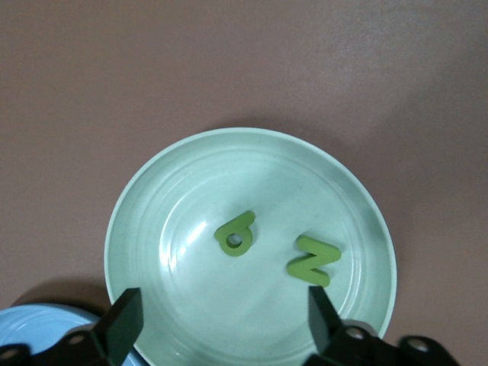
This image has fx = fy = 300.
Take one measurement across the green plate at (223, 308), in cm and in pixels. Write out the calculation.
True span ≈ 19.1 cm
Edge pixels: (105, 247), (392, 247)
Span in pixels = 392 − 105 = 287 px
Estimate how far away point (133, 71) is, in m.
0.217
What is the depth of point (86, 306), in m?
0.250
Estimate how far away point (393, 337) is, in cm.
21.5
